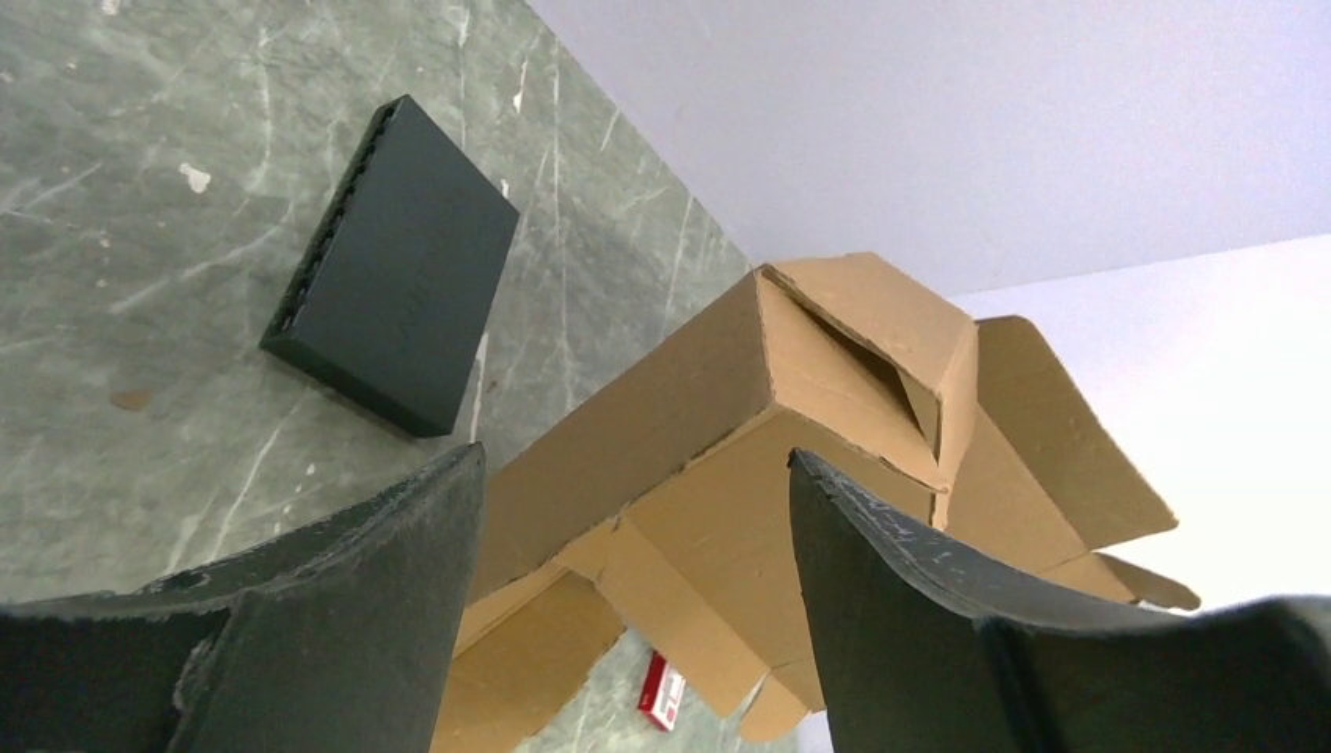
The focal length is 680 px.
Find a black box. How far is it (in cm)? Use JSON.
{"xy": [375, 328], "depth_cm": 33.0}
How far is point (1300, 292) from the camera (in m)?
0.767
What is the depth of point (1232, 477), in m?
0.745
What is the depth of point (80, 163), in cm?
25.1
